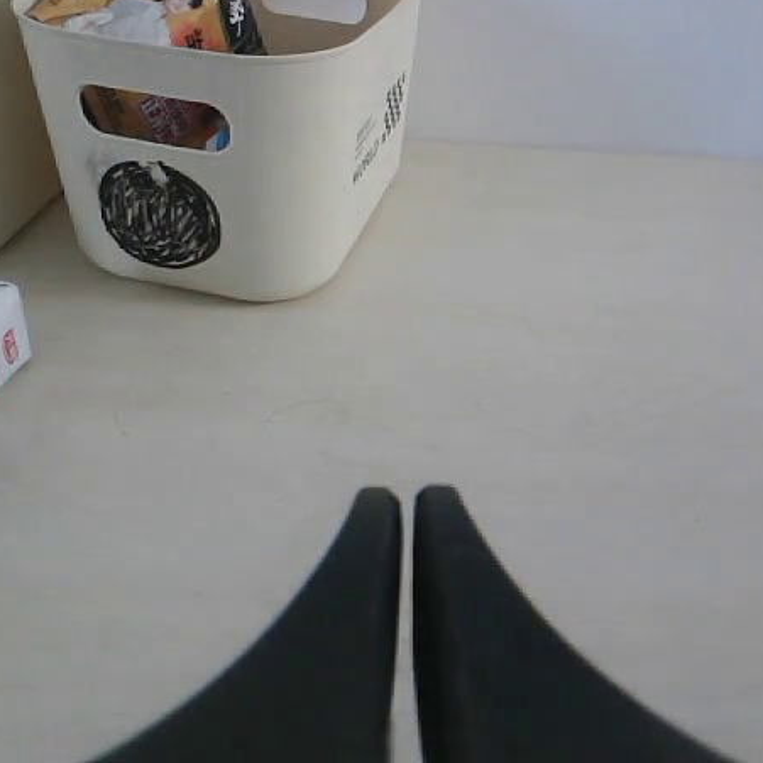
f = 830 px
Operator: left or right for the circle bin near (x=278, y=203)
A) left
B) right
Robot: A
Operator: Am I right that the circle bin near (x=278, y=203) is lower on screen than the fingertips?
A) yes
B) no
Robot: B
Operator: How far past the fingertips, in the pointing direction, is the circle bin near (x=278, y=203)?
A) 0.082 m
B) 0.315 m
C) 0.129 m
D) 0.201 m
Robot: B
